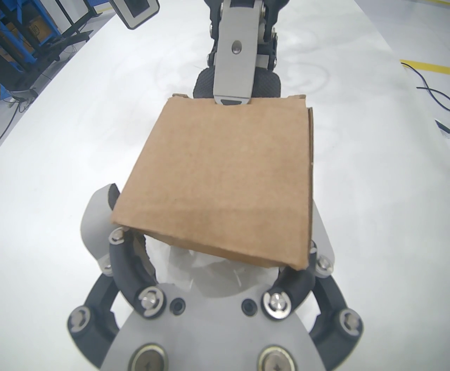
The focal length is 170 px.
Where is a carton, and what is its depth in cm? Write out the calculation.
Pixel: (225, 168)
Edges: (132, 169), (312, 183)
Size in pixels = √((312 - 132)² + (183 - 169)²) = 181 px
True size ≈ 8.7 cm
Distance = focal length × true size / size in pixels = 170 × 8.7 / 181 = 8.2 cm
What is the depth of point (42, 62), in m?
1.54
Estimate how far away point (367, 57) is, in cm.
22.5
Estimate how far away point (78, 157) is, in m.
0.20
